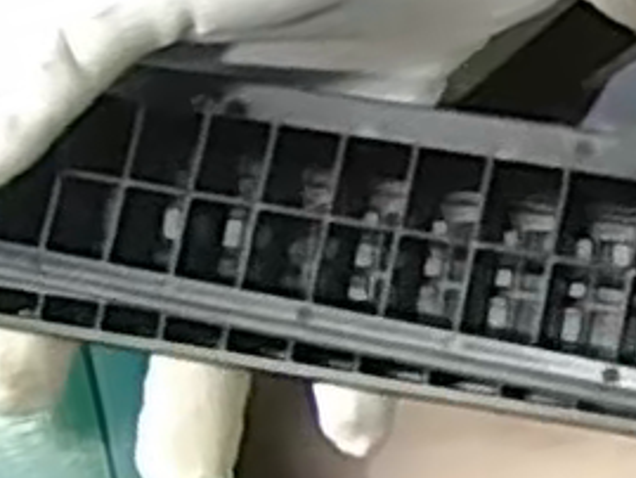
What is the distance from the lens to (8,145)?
0.24 meters

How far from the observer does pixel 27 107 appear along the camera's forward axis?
235mm

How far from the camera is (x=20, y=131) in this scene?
23.7 cm

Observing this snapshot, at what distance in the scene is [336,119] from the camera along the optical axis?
0.822 feet

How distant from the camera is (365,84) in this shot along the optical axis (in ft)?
0.91

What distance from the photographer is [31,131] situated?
0.778 feet

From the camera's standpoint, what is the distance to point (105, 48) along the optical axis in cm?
22.9

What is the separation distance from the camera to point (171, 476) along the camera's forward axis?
10.74 inches
